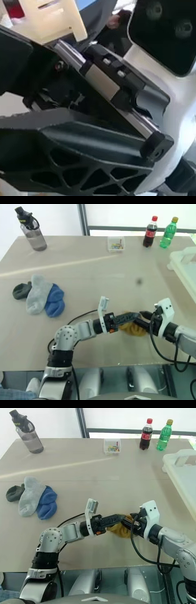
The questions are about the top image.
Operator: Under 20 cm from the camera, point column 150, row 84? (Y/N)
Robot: Y.
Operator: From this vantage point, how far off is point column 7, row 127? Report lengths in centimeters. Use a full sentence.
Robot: In this image, the depth of point column 7, row 127 is roughly 9 cm.
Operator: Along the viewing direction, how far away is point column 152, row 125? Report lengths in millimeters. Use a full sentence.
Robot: The z-distance from the camera to point column 152, row 125 is 135 mm.
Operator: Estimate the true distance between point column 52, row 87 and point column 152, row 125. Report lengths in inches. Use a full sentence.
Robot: distance from point column 52, row 87 to point column 152, row 125 is roughly 2 in
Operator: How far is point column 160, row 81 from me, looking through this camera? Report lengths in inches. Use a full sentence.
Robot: Point column 160, row 81 appears at a camera distance of 6 in.
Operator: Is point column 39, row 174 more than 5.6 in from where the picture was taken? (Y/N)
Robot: N.
